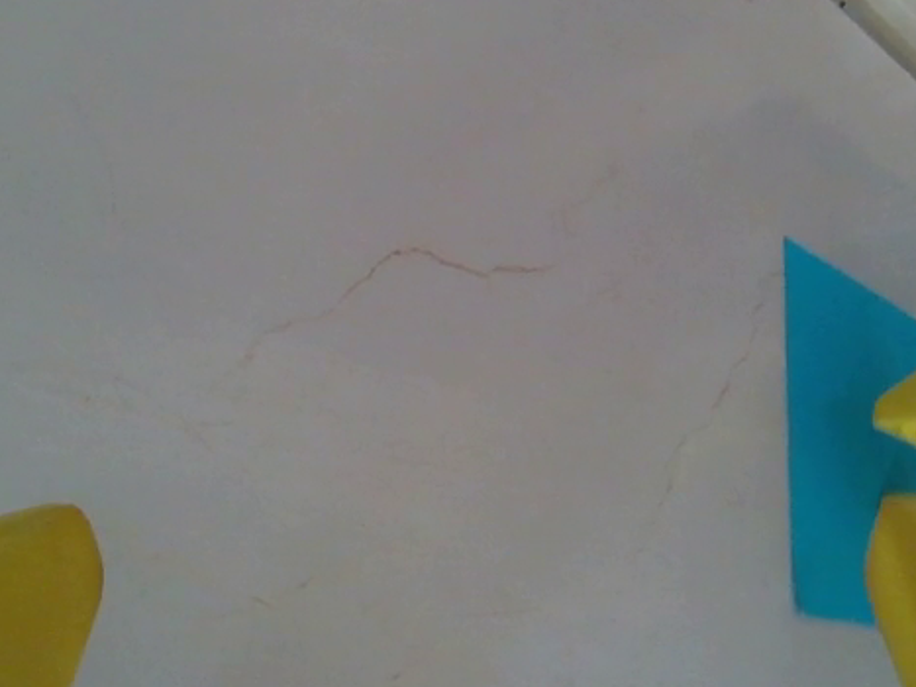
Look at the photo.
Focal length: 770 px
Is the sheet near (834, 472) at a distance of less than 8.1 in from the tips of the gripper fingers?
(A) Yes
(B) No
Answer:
B
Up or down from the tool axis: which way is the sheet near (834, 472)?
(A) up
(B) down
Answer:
B
